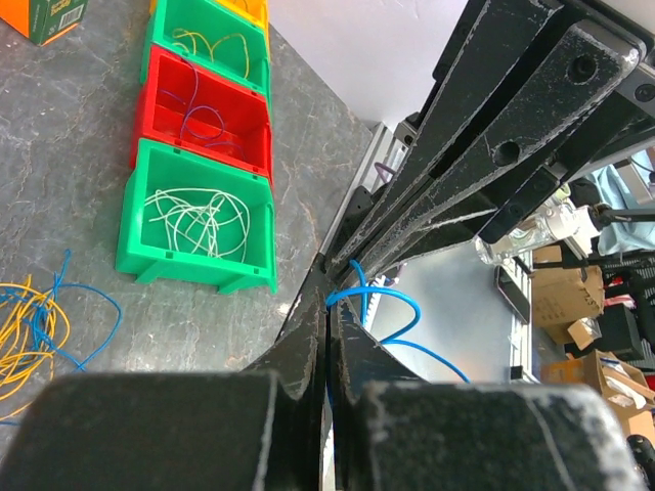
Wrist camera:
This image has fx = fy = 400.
Is the distance from the camera to the point at [440, 151] greater than the distance to the point at [401, 35]? (yes/no)
No
What's the range from the camera to the point at [382, 20]?
About 27.2 inches
Looking at this photo, what's the depth of the point at [166, 167]?
About 16.0 inches
The point at [124, 319] and the point at [298, 343]: which of them is farther from the lens?
The point at [124, 319]
What's the depth to the point at [446, 246]?
About 7.4 inches
how far the point at [446, 246] from the point at [440, 151]
About 2.1 inches
